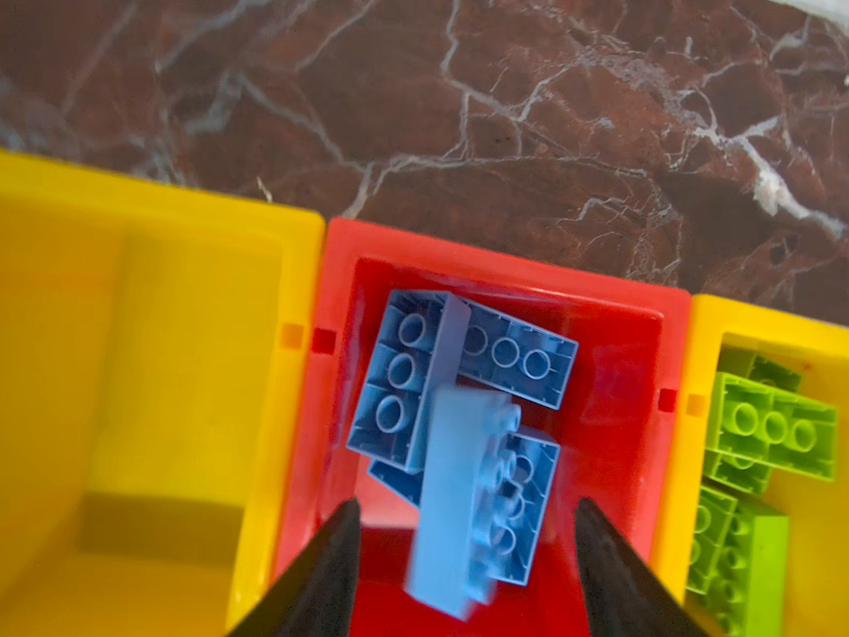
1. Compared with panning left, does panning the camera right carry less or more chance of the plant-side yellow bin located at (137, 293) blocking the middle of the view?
less
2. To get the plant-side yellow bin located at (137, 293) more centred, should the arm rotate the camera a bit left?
yes
